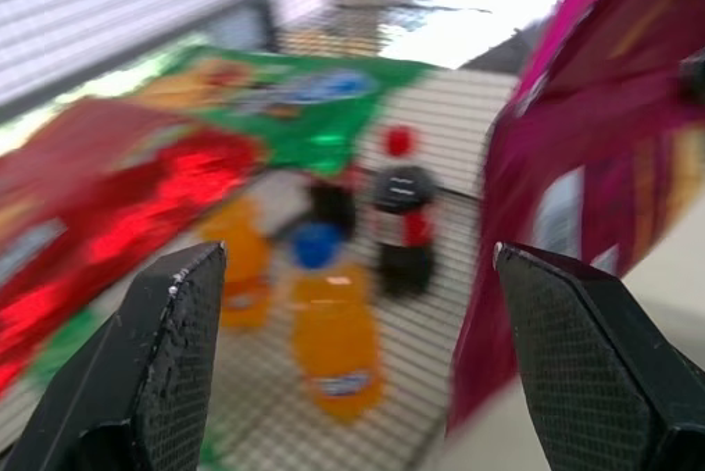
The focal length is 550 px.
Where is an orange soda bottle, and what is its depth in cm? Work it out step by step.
Position in the image: (336, 329)
Edge pixels: (295, 326), (373, 317)
Size in the image = √((373 − 295)² + (326 − 317)²) = 79 px
True size ≈ 5.3 cm
Depth = focal length × true size ÷ size in the image = 550 × 5.3 ÷ 79 = 36.9 cm
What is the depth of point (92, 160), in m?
0.24
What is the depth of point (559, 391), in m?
0.08
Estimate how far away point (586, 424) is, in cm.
7.2
